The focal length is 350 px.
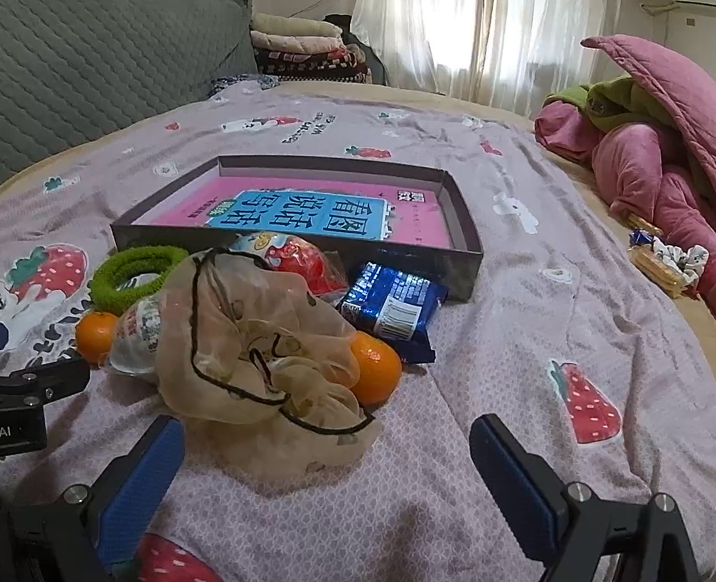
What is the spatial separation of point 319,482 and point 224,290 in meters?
0.092

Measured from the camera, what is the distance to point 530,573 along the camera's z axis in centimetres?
10.3

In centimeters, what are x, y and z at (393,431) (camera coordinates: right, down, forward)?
(1.8, 6.9, 16.2)

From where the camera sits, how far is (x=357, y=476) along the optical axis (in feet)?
0.460

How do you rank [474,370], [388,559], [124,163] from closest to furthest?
1. [388,559]
2. [474,370]
3. [124,163]

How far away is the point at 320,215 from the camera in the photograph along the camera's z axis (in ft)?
1.096

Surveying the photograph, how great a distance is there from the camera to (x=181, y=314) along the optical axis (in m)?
0.125

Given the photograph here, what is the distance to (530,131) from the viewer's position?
90.4 centimetres

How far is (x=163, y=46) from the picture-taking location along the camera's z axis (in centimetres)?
87.8

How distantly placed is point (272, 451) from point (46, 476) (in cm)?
12.8

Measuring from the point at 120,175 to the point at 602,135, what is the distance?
3.567 ft

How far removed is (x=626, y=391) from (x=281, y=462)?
0.772ft

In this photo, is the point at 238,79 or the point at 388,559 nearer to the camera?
the point at 388,559

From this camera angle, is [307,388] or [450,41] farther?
[450,41]

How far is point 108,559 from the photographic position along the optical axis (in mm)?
44

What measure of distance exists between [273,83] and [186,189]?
137.2cm

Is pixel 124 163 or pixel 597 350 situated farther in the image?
pixel 124 163

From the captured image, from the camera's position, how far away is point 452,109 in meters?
1.131

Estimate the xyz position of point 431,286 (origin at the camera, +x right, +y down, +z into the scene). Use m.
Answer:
(0.047, -0.003, 0.223)

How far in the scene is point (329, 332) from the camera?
157 millimetres

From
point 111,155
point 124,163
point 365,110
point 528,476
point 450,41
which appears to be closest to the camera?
point 528,476

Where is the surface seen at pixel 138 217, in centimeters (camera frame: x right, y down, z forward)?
(-20.6, -7.4, 28.3)

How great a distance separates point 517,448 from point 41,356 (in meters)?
0.270
